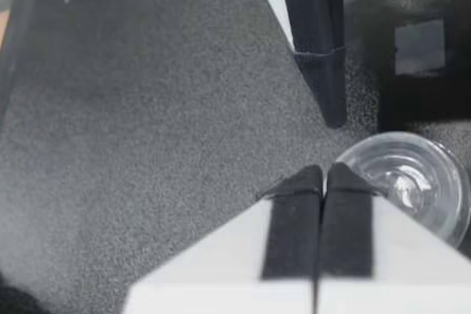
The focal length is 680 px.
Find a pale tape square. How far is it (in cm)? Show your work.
Pixel: (417, 46)
Opposite edges: (396, 47), (445, 47)
Apparent size = 445 - 396 = 49 px
Actual size ≈ 1.9 cm
Distance from the camera = focal length · actual size / apparent size = 680 · 1.9 / 49 = 26.4 cm
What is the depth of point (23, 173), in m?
0.304
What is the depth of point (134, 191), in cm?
27.6
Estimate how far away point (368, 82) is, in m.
0.256
